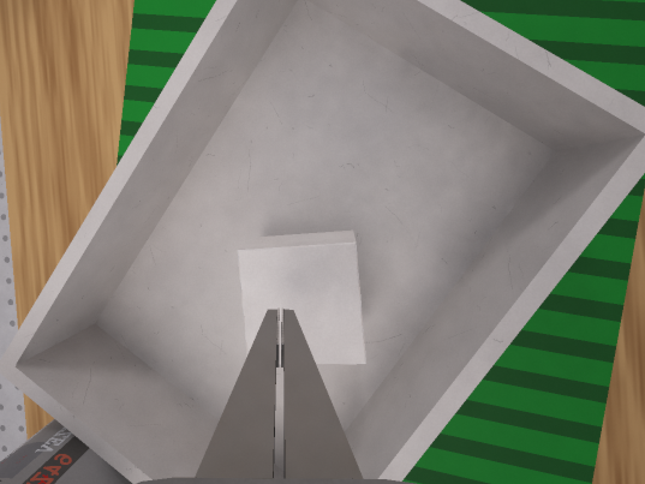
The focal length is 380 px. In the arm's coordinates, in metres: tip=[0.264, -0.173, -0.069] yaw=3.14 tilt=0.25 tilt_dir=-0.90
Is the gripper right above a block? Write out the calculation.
Block: at (306, 291)
Going straight down, the gripper lands at: (287, 303)
Error right in the image: about 0.008 m
Error up in the image: about 0.006 m
Image right, in the arm's axes = (cos(yaw), sin(yaw)) = (cos(3.14), sin(3.14)) = (-1.000, 0.002)
Image up, in the arm's axes = (-sin(yaw), cos(yaw)) = (-0.002, -1.000)
Move = error right * image right + error up * image up = 0.008 * (-1.000, 0.002) + 0.006 * (-0.002, -1.000) = (-0.008, -0.006) m
New position = tip + move = (0.264, -0.173) + (-0.008, -0.006) = (0.256, -0.179) m
Distance to move = sqrt((-0.008)^2 + (-0.006)^2) = 0.010 m
Lined up (within 0.02 m)? 0.010 < 0.02, so yes
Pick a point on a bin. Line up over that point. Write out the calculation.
Bin: at (320, 145)
Going straight down, the gripper lands at: (287, 303)
Error right in the image: about 0.010 m
Error up in the image: about 0.073 m
Image right, in the arm's axes = (cos(yaw), sin(yaw)) = (cos(3.14), sin(3.14)) = (-1.000, 0.002)
Image up, in the arm's axes = (-sin(yaw), cos(yaw)) = (-0.002, -1.000)
Move = error right * image right + error up * image up = 0.010 * (-1.000, 0.002) + 0.073 * (-0.002, -1.000) = (-0.010, -0.073) m
New position = tip + move = (0.264, -0.173) + (-0.010, -0.073) = (0.254, -0.246) m
Distance to move = sqrt((-0.010)^2 + (-0.073)^2) = 0.074 m
Already lined up (within 0.02 m)? 0.074 >= 0.02, so no
